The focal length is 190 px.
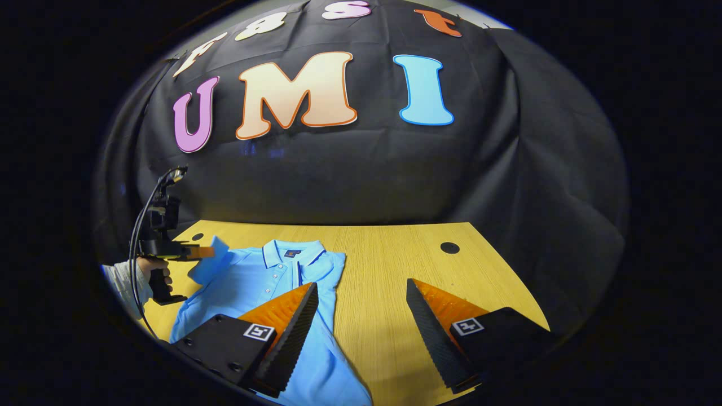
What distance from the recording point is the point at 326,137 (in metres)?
0.433

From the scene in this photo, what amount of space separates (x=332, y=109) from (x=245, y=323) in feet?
1.627

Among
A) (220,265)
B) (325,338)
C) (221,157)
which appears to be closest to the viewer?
(325,338)

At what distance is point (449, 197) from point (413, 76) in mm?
448

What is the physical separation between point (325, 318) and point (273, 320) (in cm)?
22.3

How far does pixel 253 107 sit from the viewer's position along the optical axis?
1.210 ft

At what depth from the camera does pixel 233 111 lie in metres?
0.359

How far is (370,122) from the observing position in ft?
1.387

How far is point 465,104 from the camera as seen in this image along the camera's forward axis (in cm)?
39.9

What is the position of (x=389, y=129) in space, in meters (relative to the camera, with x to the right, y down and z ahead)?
(0.073, -0.234, 0.431)

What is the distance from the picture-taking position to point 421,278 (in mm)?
341

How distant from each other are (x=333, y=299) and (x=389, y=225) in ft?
1.107

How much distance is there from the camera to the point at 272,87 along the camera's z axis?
1.153 ft

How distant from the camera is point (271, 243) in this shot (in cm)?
44.2

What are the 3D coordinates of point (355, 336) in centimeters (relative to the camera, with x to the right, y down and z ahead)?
(-1.0, 23.6, 21.9)

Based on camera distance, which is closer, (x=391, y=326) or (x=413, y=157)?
(x=391, y=326)

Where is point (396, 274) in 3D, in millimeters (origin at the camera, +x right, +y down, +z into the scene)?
(75, 165, 359)

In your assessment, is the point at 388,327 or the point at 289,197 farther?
the point at 289,197

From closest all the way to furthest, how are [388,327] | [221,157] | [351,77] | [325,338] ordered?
[325,338], [388,327], [351,77], [221,157]

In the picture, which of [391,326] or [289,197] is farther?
[289,197]

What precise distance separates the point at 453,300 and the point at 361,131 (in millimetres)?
452

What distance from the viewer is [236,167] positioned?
1.501 ft

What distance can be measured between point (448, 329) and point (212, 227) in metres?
0.762
